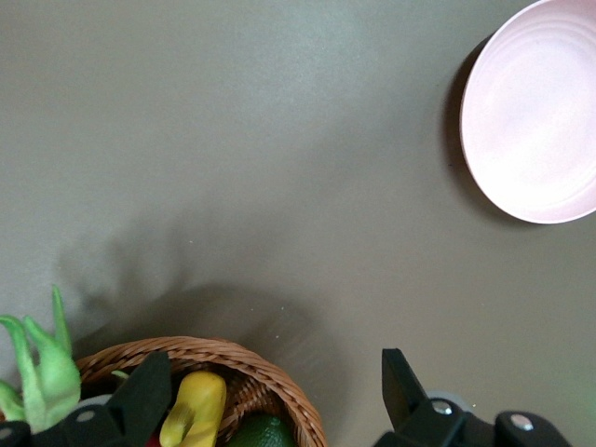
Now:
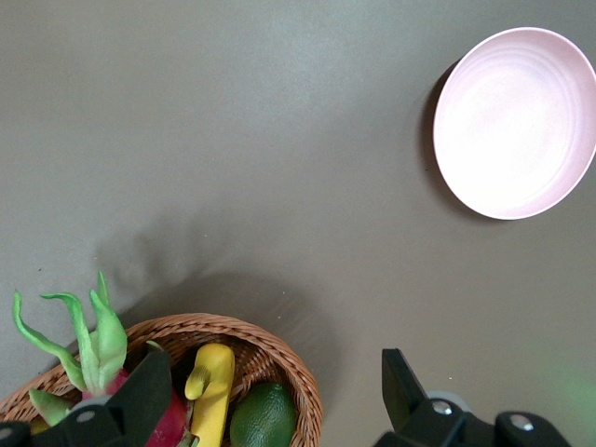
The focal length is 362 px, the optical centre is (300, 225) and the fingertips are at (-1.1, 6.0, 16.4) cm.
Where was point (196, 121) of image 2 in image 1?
[179, 105]
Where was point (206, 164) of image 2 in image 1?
[191, 156]
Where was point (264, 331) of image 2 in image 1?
[257, 358]
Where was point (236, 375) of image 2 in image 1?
[226, 405]
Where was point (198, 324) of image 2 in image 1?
[179, 350]
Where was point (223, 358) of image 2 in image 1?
[211, 392]
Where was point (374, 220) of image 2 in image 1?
[389, 223]
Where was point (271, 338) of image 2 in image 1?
[266, 366]
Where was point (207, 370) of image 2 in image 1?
[191, 409]
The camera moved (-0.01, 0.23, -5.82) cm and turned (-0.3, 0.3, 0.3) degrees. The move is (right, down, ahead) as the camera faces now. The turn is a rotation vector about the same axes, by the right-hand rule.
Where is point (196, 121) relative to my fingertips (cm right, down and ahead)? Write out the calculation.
In image 1: (179, 105)
Lens distortion: small
With the camera's turn undone = (179, 105) rotated by (0.3, -0.3, -0.3) degrees = (176, 103)
Parallax in x = 176 - 196 = -20 px
Pixels from centre = 176 - 300 = -124 px
Depth = (focal length * move right - pixels from centre * move ahead) / parallax = (362 * (-0.01) - (-124) * (-5.82)) / (-20) = (-3.62 - 721.68) / (-20) = -725.3 / (-20) = 36.3 cm
Right of the camera = (x - centre x) * depth / focal length = (196 - 300) * 36.3 / 362 = -10.4 cm
Down from the camera = (y - centre y) * depth / focal length = (121 - 225) * 36.3 / 362 = -10.4 cm
Offset = (right, down, depth) - fingertips = (-10.4, -10.4, 36.3) - (-1.1, 6.0, 16.4) = (-9.3, -16.4, 19.9) cm
Would the fingertips close on that exact spot? no
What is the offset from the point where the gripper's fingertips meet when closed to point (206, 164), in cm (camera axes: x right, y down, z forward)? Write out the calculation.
In image 1: (191, 156)
Lens distortion: small
With the camera's turn undone = (191, 156) rotated by (0.3, -0.3, -0.3) degrees = (188, 155)
Parallax in x = 188 - 206 = -18 px
Pixels from centre = 188 - 300 = -112 px
Depth = (focal length * move right - pixels from centre * move ahead) / parallax = (362 * (-0.01) - (-112) * (-5.82)) / (-18) = (-3.62 - 651.84) / (-18) = -655.46 / (-18) = 36.4 cm
Right of the camera = (x - centre x) * depth / focal length = (206 - 300) * 36.4 / 362 = -9.5 cm
Down from the camera = (y - centre y) * depth / focal length = (164 - 225) * 36.4 / 362 = -6.1 cm
Offset = (right, down, depth) - fingertips = (-9.5, -6.1, 36.4) - (-1.1, 6.0, 16.4) = (-8.4, -12.1, 20.0) cm
Would the fingertips close on that exact spot? no
